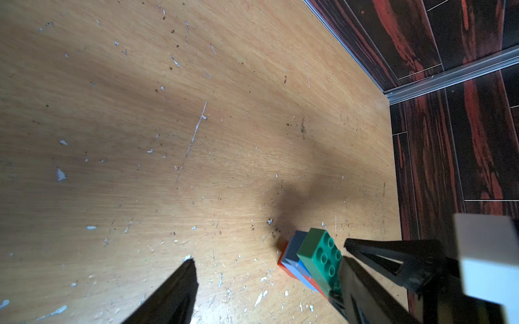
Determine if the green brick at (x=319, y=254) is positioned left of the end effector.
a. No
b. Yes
a

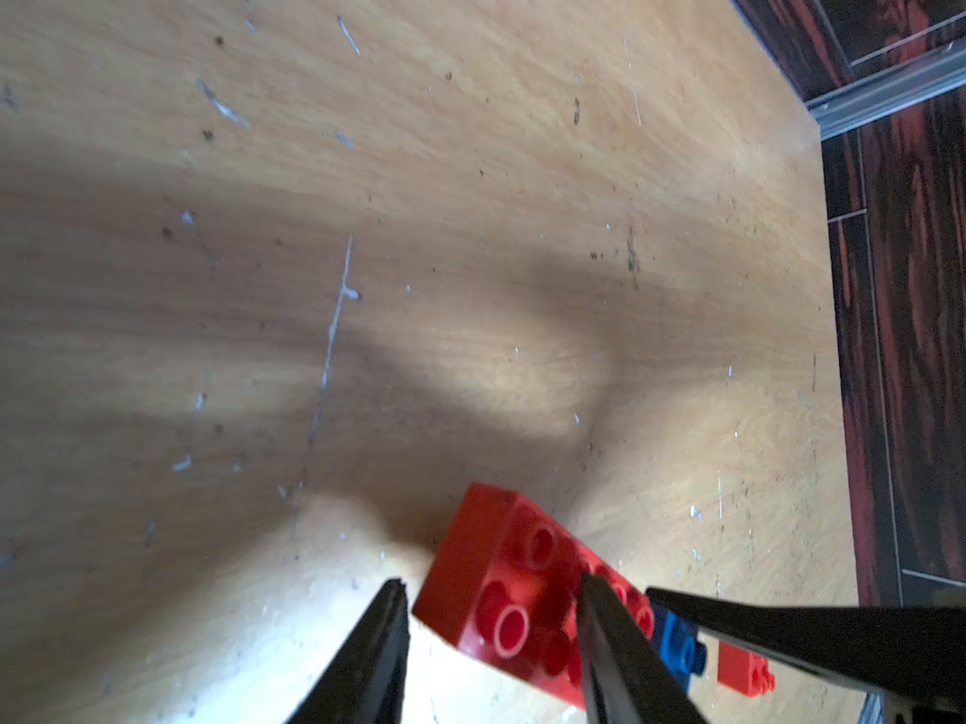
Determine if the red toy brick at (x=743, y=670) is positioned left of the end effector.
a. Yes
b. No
b

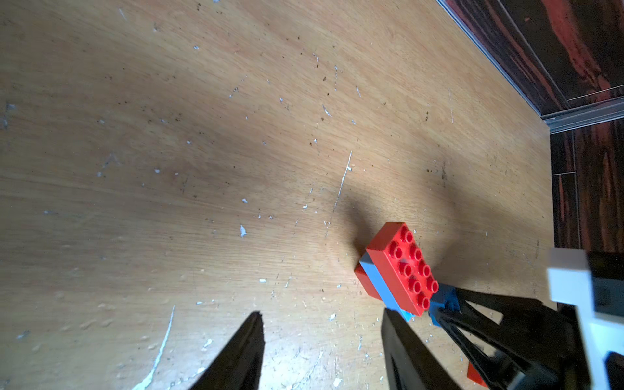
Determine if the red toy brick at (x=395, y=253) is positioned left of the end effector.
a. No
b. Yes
a

